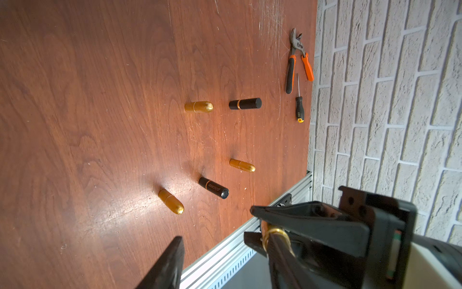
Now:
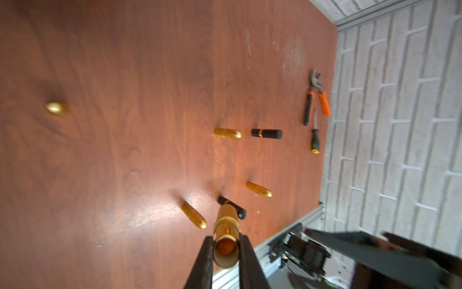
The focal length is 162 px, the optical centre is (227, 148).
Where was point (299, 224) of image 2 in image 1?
[288, 195]
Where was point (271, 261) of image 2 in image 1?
hidden
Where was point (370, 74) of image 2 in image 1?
[354, 31]
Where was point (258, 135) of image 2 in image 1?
[237, 107]
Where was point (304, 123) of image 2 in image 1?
[287, 91]
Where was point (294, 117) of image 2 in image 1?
[276, 85]
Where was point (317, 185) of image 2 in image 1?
[304, 155]
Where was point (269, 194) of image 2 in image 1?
[253, 169]
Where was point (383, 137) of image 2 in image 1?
[367, 98]
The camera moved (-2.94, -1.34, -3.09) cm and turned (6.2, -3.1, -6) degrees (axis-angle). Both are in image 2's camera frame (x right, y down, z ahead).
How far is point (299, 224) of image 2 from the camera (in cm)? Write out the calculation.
In image 1: (288, 195)
Lens distortion: small, but non-square pixels can throw off triangulation
Depth: about 63.8 cm
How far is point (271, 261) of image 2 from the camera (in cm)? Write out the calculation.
In image 1: hidden, so can't triangulate
Depth: about 54.9 cm
